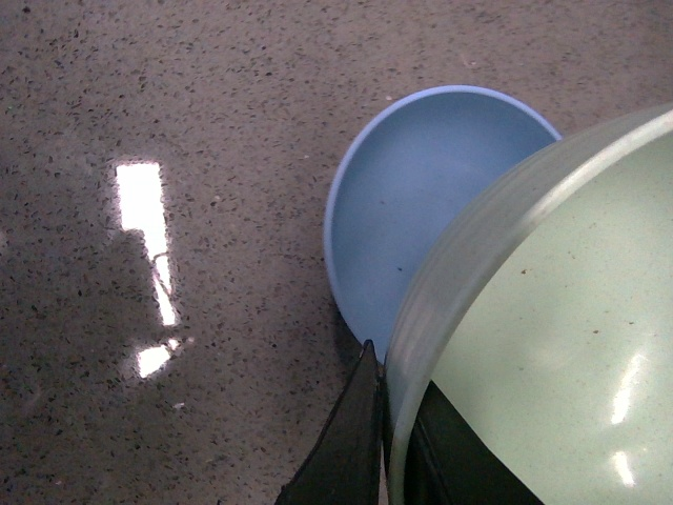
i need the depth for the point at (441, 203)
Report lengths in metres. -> 0.223 m
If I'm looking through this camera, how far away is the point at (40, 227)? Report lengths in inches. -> 7.4 in
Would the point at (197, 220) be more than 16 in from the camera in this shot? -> no
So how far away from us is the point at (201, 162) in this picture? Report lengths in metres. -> 0.206 m
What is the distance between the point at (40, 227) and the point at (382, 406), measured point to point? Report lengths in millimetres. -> 181 mm
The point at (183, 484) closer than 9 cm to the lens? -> no
